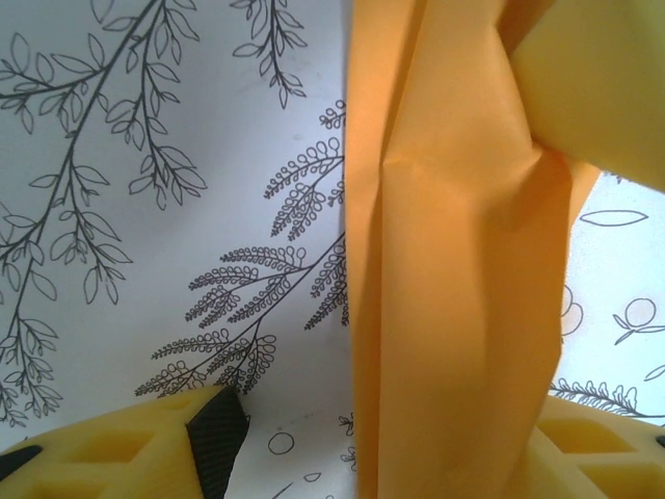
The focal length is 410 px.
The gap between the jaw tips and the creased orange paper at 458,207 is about 5.1 cm.
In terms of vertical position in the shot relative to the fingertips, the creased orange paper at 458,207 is further up.
